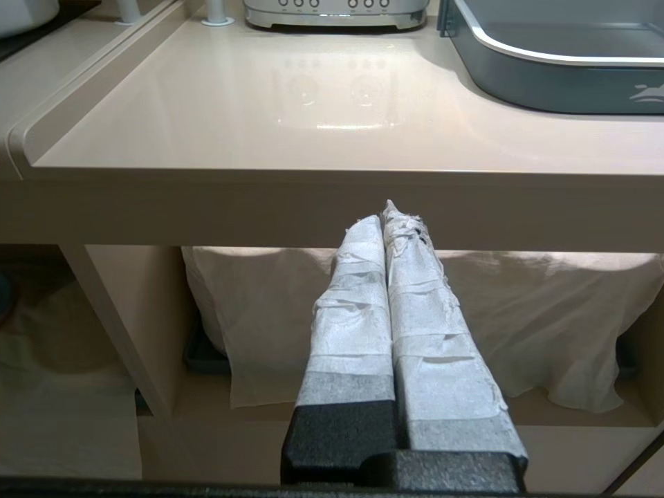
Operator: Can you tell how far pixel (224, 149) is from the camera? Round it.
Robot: 0.42 m
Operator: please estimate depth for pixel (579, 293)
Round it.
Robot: 0.63 m
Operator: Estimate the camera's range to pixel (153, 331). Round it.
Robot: 0.66 m
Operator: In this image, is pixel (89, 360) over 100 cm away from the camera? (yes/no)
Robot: No
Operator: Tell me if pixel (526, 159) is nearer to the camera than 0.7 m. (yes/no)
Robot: Yes
